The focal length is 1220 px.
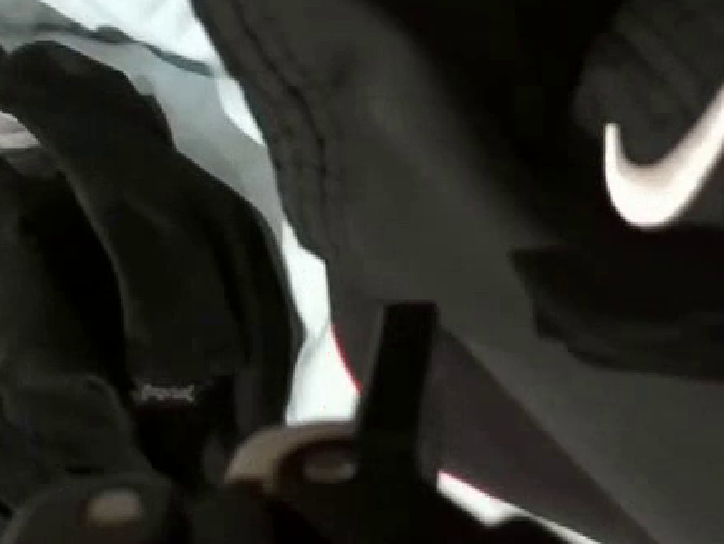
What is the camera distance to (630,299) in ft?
0.598

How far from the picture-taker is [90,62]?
44.5 cm

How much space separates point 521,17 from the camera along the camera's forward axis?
0.186 metres

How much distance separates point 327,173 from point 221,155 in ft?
0.748

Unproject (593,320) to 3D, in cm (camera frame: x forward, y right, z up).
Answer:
(18.5, 3.6, -0.8)

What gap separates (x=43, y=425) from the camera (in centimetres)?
38.9

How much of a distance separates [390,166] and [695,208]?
0.160 feet

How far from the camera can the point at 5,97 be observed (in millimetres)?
416

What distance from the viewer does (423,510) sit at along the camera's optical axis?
4.33 inches

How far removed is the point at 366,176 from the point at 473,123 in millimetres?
22

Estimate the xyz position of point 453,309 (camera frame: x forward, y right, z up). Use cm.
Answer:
(20.3, 1.5, -0.6)

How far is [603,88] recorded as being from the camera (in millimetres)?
183

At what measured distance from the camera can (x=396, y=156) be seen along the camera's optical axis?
19.2 centimetres

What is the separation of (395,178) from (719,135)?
0.052 metres

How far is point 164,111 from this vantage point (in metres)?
0.447

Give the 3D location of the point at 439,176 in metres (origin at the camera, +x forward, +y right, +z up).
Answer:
(0.188, 0.012, 0.015)

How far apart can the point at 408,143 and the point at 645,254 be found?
1.59 inches
